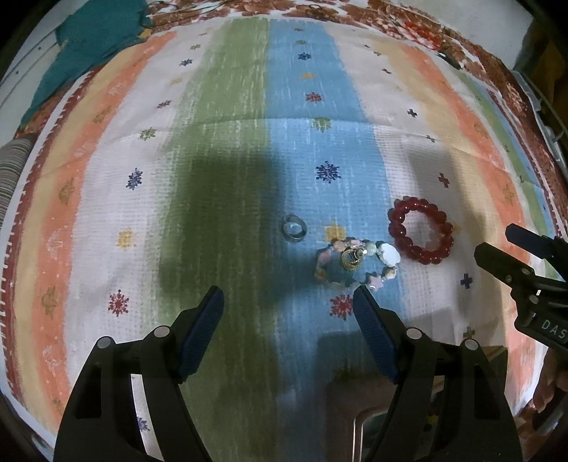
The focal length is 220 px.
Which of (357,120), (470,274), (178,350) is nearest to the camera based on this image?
(178,350)

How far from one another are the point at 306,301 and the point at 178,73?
34.6 cm

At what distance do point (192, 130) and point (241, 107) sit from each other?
0.197ft

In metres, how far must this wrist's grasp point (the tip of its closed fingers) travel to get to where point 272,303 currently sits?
0.027

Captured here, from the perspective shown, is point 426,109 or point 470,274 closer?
point 470,274

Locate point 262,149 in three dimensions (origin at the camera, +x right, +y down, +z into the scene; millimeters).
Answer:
(-24, -79, 192)

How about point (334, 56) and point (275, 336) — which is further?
point (334, 56)

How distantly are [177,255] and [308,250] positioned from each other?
0.337 ft

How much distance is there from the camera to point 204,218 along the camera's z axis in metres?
0.166

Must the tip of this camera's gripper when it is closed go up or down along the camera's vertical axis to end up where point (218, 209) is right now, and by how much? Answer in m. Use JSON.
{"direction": "up", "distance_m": 0.055}

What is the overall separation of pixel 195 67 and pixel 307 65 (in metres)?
0.168

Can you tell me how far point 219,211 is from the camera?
16.9cm

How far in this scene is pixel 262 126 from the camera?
0.657 ft

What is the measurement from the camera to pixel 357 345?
0.482 feet

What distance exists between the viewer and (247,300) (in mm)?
149

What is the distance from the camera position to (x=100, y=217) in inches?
6.15

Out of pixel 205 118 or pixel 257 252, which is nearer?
pixel 257 252

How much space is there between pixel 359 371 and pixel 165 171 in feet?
0.788

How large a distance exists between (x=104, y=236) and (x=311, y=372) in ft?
0.704

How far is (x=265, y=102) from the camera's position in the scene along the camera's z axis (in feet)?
0.699

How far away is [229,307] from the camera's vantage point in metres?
0.146

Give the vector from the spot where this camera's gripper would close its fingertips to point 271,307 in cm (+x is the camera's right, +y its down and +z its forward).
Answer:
(-1.2, 1.7, 1.9)

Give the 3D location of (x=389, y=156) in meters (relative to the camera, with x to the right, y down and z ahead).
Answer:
(0.106, -0.081, 0.200)

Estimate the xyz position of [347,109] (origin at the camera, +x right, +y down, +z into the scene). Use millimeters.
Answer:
(70, -146, 219)

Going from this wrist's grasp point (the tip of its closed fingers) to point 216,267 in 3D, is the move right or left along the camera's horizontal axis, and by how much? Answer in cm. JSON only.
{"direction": "left", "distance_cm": 5.3}

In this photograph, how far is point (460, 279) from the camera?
0.167 m

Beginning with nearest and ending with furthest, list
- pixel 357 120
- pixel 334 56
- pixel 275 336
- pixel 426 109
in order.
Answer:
pixel 275 336 → pixel 357 120 → pixel 426 109 → pixel 334 56
